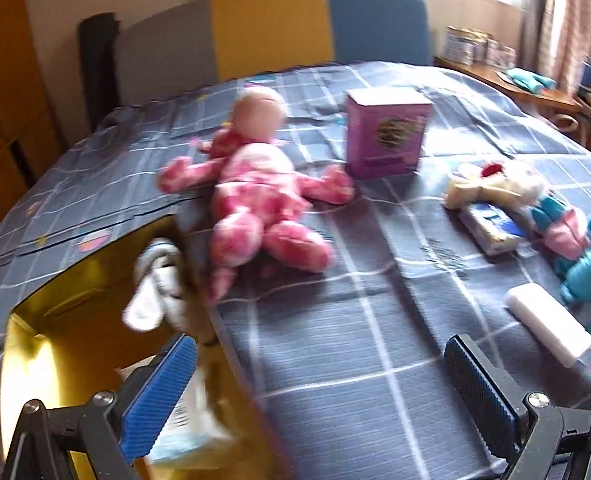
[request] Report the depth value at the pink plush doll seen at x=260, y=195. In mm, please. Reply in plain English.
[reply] Close to 279 millimetres.
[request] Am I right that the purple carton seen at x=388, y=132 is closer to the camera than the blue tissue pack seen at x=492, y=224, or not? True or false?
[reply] False
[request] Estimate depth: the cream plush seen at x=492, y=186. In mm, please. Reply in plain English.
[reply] Close to 323 millimetres.
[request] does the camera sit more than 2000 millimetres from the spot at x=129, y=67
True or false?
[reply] False
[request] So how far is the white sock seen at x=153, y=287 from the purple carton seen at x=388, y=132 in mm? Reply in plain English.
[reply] approx 325 millimetres
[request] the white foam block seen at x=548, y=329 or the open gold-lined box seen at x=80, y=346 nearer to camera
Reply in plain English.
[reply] Going with the white foam block.
